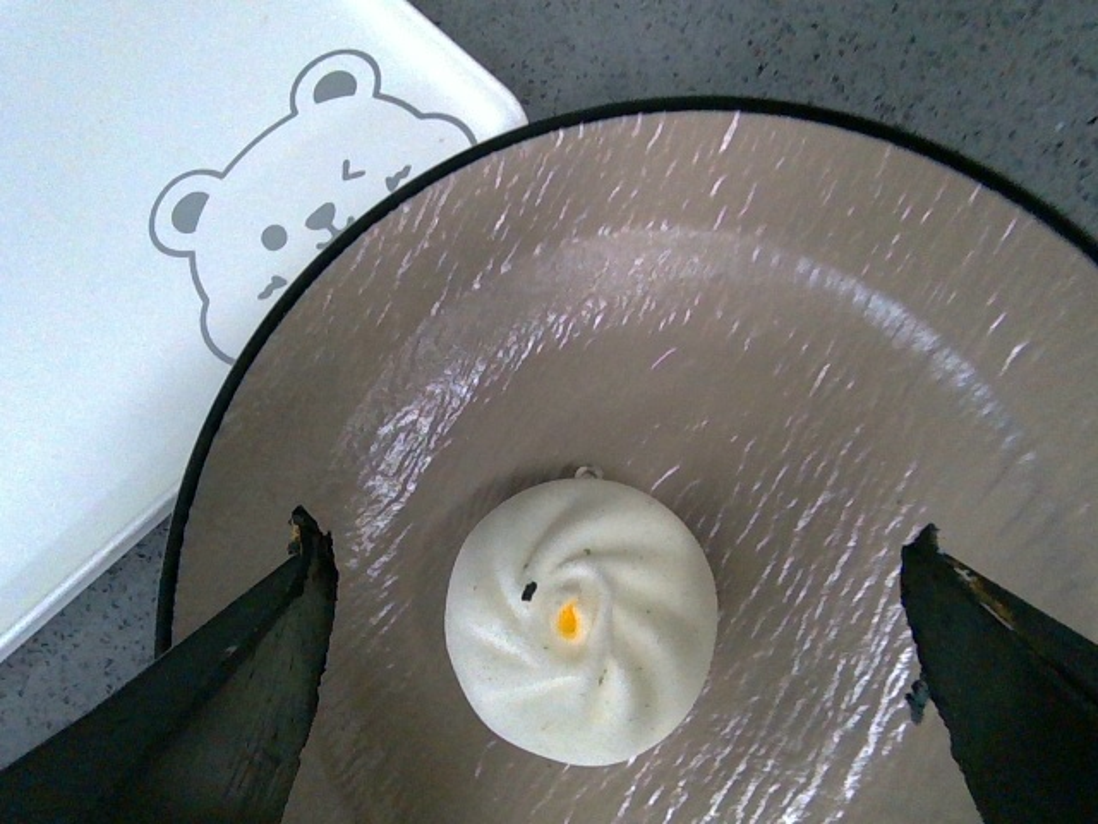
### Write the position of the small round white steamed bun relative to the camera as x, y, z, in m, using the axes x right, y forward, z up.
(0.006, 0.128, -0.033)

